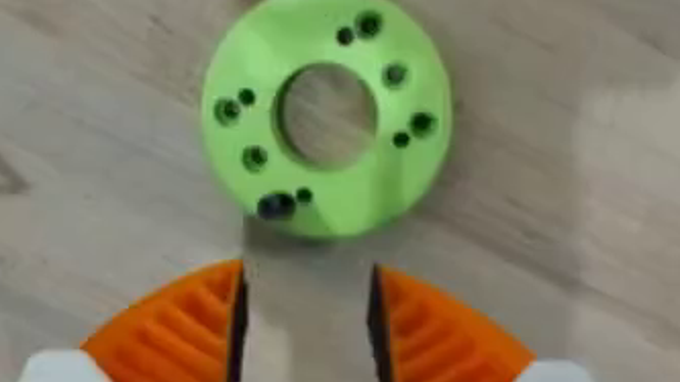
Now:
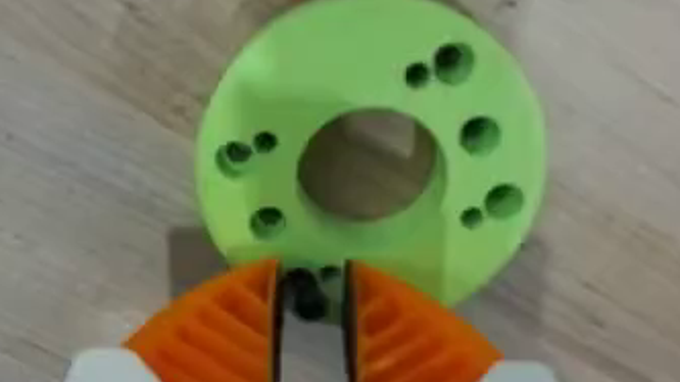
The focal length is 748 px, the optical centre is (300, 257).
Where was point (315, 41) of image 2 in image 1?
[272, 22]
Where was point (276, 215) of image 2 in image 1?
[260, 152]
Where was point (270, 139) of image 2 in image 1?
[250, 94]
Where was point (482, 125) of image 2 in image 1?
[397, 68]
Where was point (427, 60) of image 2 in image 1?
[351, 24]
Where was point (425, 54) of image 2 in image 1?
[349, 19]
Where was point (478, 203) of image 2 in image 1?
[404, 127]
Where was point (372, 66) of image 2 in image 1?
[313, 32]
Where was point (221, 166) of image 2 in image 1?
[218, 118]
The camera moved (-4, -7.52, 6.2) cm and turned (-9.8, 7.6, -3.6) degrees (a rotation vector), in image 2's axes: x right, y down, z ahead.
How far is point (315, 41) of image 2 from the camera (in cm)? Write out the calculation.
Same point in image 1: (272, 22)
Lens distortion: small
Without the rotation = (272, 22) rotated by (9.8, -7.6, 3.6) degrees = (186, -137)
Parallax in y = -137 - 41 = -178 px
Pixels from centre = -137 - 257 = -394 px
Depth = (focal length * move down - pixels from centre * move ahead) / parallax = (748 * (-7.52) - (-394) * 6.2) / (-178) = (-5624.96 - (-2442.8)) / (-178) = -3182.16 / (-178) = 17.9 cm
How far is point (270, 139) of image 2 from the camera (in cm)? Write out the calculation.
Same point in image 1: (250, 94)
Lens distortion: small
Without the rotation = (250, 94) rotated by (9.8, -7.6, 3.6) degrees = (158, -57)
Parallax in y = -57 - 139 = -196 px
Pixels from centre = -57 - 257 = -314 px
Depth = (focal length * move down - pixels from centre * move ahead) / parallax = (748 * (-7.52) - (-314) * 6.2) / (-196) = (-5624.96 - (-1946.8)) / (-196) = -3678.16 / (-196) = 18.8 cm
